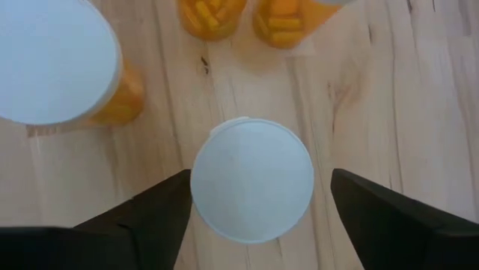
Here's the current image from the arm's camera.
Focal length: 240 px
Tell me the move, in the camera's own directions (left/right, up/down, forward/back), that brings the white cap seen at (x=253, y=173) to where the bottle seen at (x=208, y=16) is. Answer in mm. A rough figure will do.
22 millimeters to the left, 80 millimeters up, 54 millimeters forward.
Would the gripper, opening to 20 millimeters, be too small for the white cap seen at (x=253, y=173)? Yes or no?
Yes.
